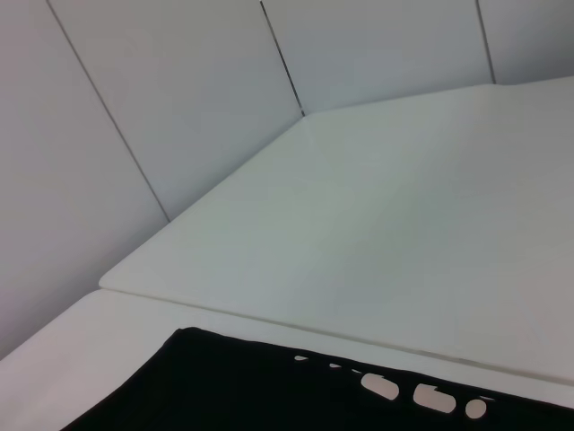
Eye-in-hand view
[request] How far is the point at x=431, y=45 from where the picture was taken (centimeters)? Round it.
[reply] 92 centimeters
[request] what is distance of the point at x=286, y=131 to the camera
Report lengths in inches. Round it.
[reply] 44 inches
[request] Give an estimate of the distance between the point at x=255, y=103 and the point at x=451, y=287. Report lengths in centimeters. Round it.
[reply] 67 centimeters
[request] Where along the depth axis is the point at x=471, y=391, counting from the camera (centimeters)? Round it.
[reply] 37 centimeters
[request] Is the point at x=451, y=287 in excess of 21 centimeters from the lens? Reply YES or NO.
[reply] YES
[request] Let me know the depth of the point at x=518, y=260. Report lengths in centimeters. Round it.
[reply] 50 centimeters
